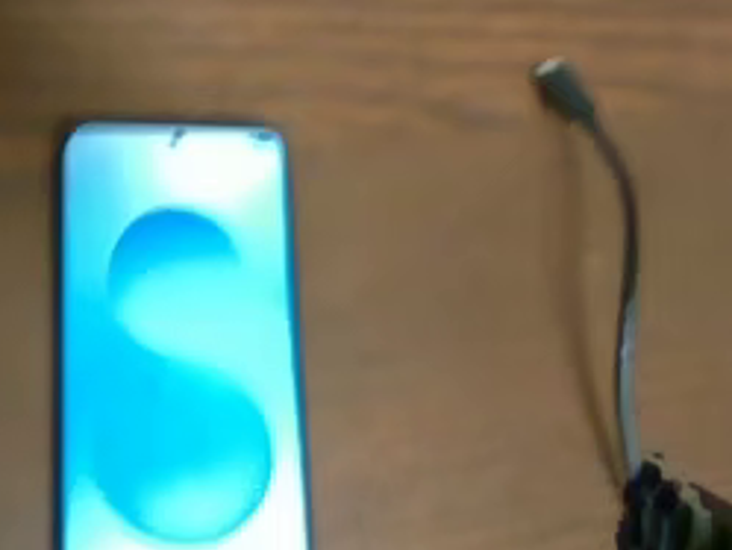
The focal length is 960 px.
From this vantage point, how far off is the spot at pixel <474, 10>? Around 14.5 in
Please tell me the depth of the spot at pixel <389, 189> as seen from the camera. Around 13.3 in
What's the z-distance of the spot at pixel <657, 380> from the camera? Around 14.3 in
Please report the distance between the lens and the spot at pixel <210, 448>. Around 11.4 in
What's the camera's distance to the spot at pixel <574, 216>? Around 14.3 in
